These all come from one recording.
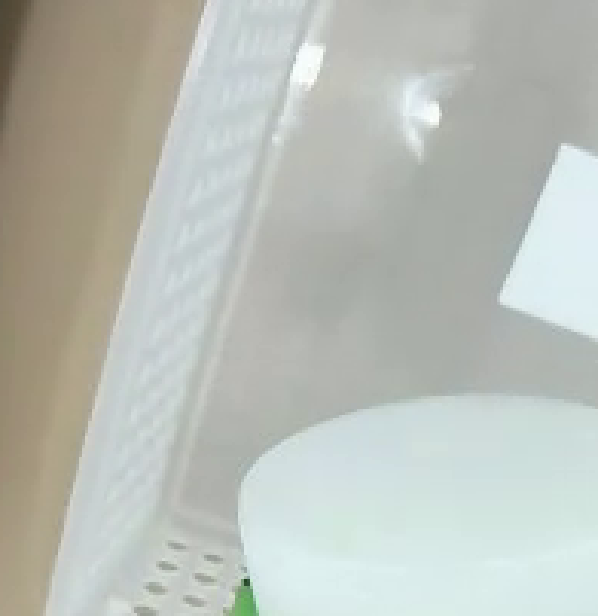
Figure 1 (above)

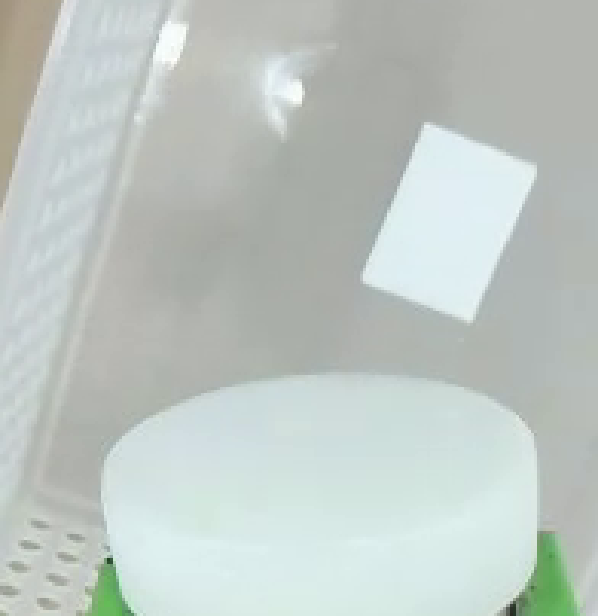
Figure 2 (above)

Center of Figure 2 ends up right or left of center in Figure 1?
right

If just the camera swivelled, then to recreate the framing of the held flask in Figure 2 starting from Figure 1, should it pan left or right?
right

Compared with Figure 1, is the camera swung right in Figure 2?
yes

